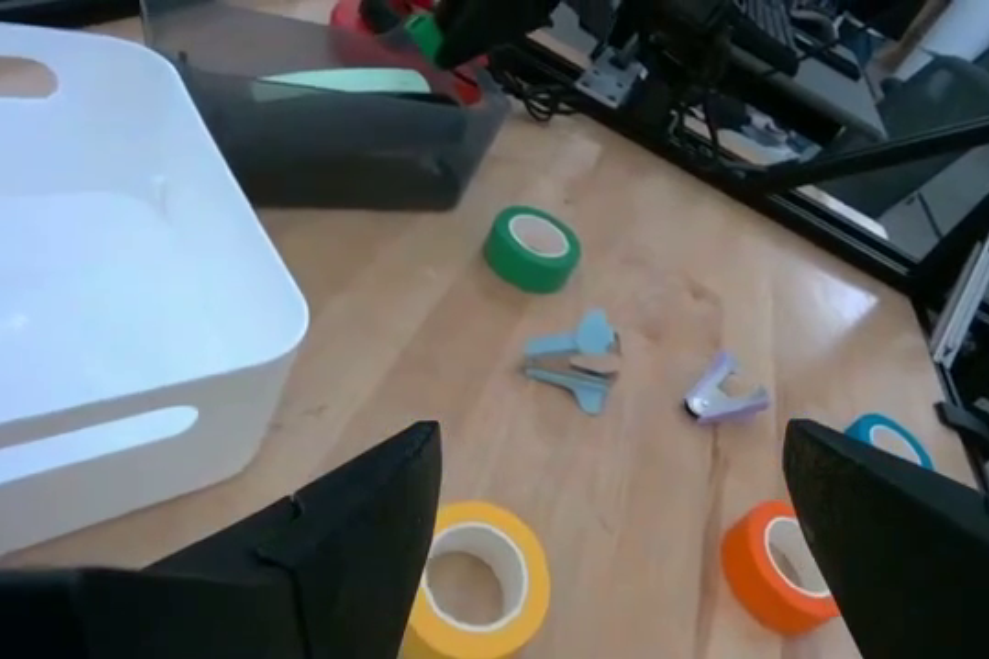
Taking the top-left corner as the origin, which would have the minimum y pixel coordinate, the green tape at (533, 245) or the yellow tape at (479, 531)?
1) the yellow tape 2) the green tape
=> 2
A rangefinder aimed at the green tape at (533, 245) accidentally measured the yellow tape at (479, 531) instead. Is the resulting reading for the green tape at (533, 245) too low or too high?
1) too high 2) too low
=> 2
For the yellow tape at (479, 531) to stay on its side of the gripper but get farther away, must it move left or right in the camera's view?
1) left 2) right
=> 1
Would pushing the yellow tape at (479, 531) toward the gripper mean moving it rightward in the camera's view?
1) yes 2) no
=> 1
